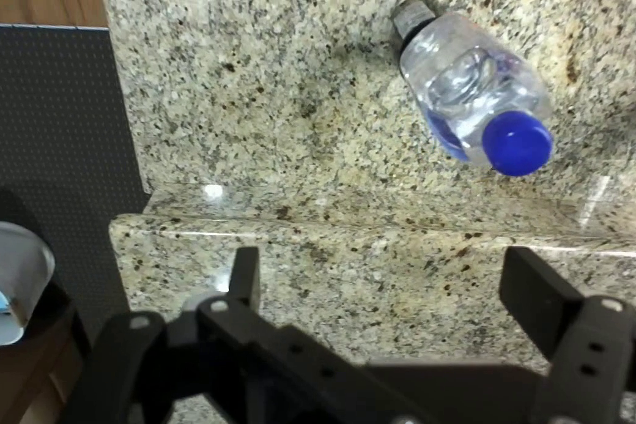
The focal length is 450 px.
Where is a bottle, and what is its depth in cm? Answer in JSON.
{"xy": [477, 87], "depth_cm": 25.4}
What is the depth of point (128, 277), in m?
0.548
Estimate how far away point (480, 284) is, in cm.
52.7
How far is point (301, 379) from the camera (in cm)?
8.3
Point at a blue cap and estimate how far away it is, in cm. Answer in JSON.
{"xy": [515, 136], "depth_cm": 22.0}
